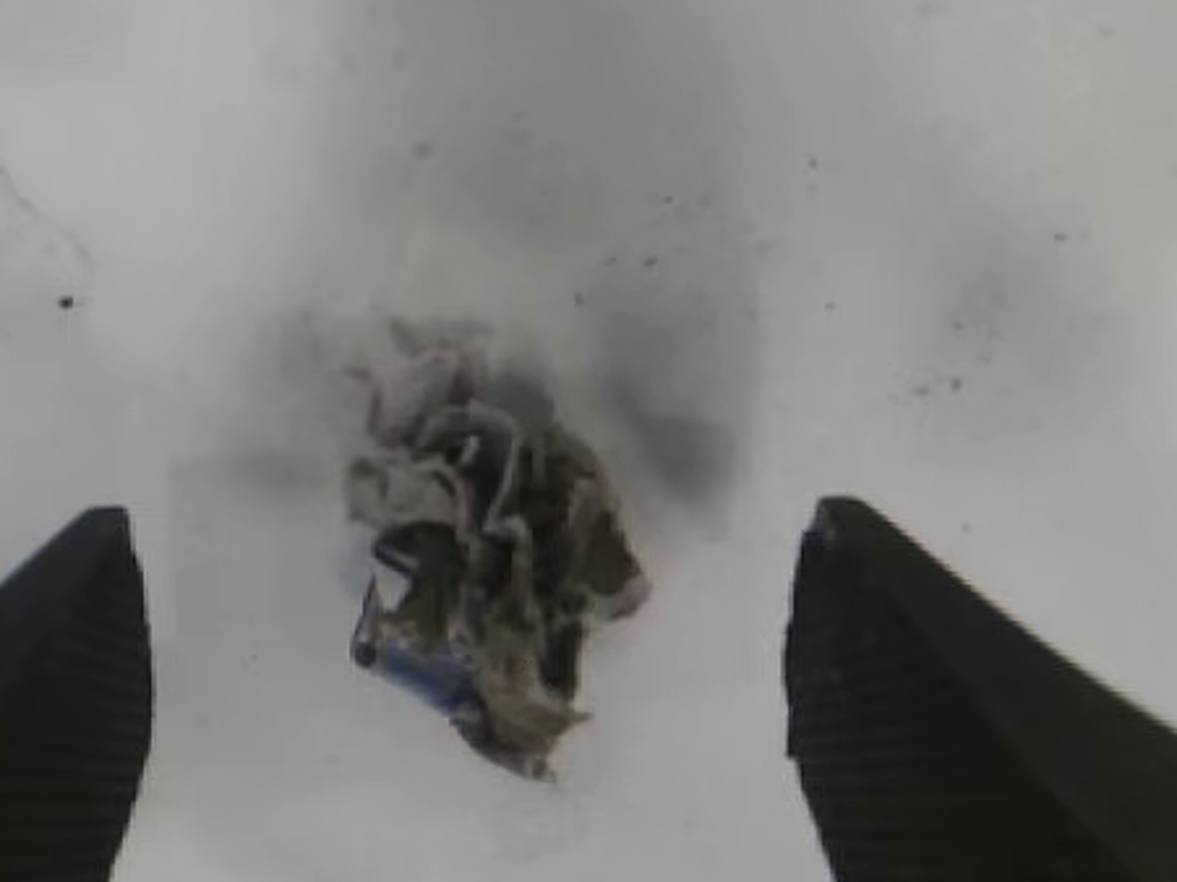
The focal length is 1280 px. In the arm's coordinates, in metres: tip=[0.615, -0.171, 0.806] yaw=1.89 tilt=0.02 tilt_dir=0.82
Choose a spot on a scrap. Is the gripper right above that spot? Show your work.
Scrap: pixel (481, 572)
Where the gripper would land: (462, 539)
Offset right in the picture: about 0.002 m
Offset up in the picture: about -0.002 m
Picture right, in the arm's axes = (cos(yaw), sin(yaw)) = (cos(1.89), sin(1.89)) = (-0.314, 0.949)
Picture up, in the arm's axes = (-sin(yaw), cos(yaw)) = (-0.949, -0.314)
Move = offset right * picture right + offset up * picture up = 0.002 * (-0.314, 0.949) + (-0.002) * (-0.949, -0.314) = (0.001, 0.003) m
New position = tip + move = (0.615, -0.171) + (0.001, 0.003) = (0.616, -0.168) m
Distance to move = sqrt(0.001^2 + 0.003^2) = 0.003 m
Lined up (within 0.02 m)? 0.003 < 0.02, so yes
